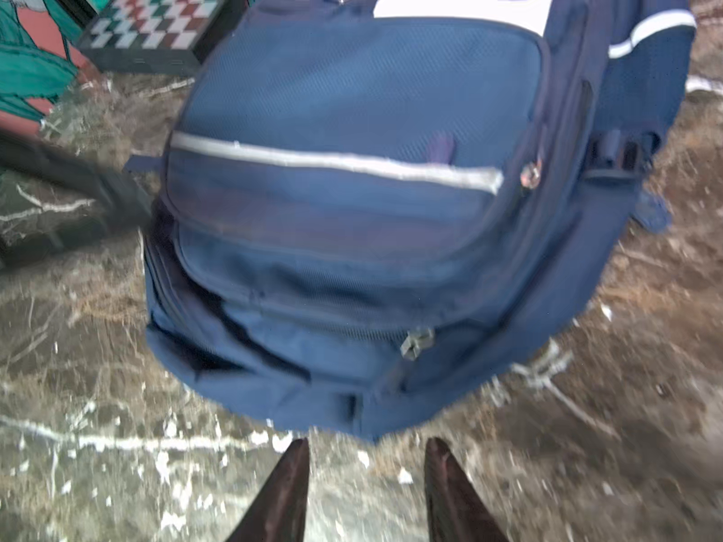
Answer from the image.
Range to the point at column 422, row 193?
=> Somewhere near 15.0 centimetres.
The point at column 429, row 308 or the point at column 560, row 365, farther from camera?
=> The point at column 560, row 365 is farther.
Looking at this photo, what's the depth of the point at column 218, row 66?
=> Looks like 22.1 centimetres.
Which is closer to the camera if you compare the point at column 277, row 263 and the point at column 250, row 93?
=> The point at column 277, row 263 is nearer the lens.
Give the depth of the point at column 480, row 416 relative to the camera.
=> Roughly 19.1 centimetres.
